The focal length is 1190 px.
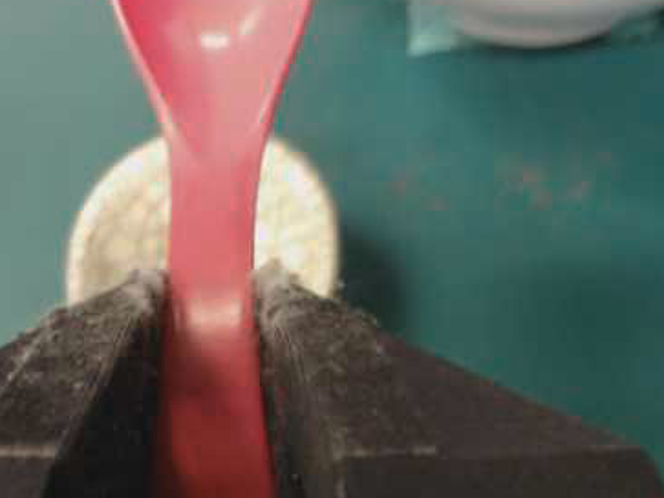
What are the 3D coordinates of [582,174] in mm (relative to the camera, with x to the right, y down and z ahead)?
(66, -20, 324)

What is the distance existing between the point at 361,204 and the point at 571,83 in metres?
0.07

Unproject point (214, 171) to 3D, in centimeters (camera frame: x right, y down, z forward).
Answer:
(-1.6, -1.1, 16.4)

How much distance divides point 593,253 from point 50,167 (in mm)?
155

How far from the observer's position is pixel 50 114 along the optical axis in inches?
14.06

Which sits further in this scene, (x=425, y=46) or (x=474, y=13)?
(x=425, y=46)

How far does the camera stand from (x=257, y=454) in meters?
0.15

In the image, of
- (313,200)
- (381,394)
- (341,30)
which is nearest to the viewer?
(381,394)

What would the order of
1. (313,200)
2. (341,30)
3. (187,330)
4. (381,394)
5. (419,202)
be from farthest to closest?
(341,30) > (419,202) > (313,200) > (187,330) > (381,394)

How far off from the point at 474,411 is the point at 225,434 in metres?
0.06

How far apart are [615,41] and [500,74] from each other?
35mm

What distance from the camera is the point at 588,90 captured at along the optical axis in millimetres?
342

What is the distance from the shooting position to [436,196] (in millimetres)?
324

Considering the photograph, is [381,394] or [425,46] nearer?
[381,394]

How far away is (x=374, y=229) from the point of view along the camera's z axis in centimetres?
31.9

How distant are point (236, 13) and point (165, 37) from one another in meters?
0.01

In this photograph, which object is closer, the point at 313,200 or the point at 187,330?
the point at 187,330

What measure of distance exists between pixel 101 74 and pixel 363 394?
279mm

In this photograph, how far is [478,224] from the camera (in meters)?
0.32

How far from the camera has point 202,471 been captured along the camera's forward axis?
0.15 m

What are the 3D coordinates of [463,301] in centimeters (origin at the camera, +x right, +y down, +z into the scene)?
(3.3, 1.3, 30.3)

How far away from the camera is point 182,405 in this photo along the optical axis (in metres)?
0.15

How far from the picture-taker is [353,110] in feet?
1.13
